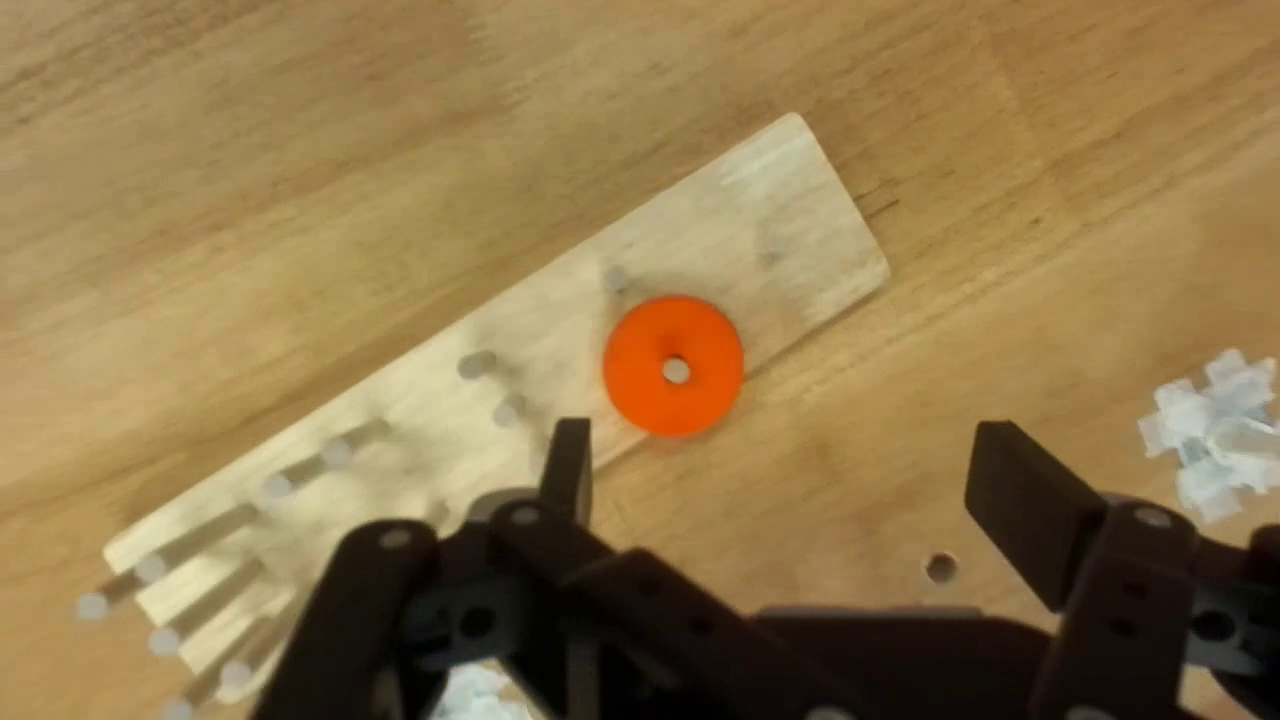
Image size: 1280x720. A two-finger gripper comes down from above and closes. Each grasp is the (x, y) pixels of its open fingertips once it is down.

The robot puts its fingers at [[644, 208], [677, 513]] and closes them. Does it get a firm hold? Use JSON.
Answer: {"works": true}

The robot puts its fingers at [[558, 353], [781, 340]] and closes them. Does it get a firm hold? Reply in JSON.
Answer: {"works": true}

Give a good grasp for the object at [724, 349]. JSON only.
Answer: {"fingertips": [[615, 460], [724, 267]]}

